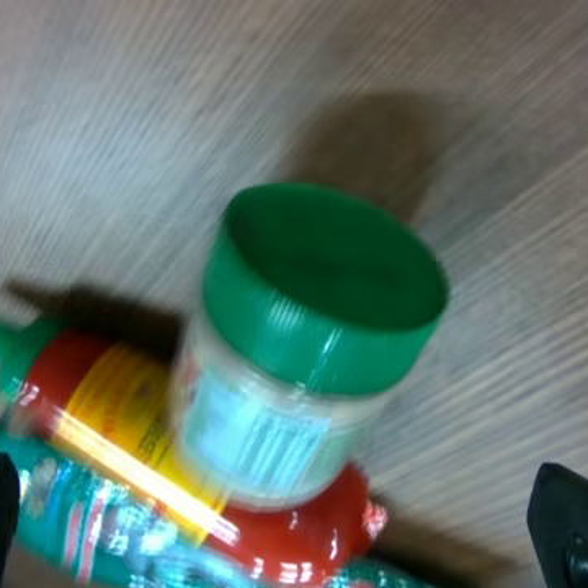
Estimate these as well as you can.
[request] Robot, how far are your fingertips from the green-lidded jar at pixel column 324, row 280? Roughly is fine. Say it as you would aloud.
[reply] Five centimetres.
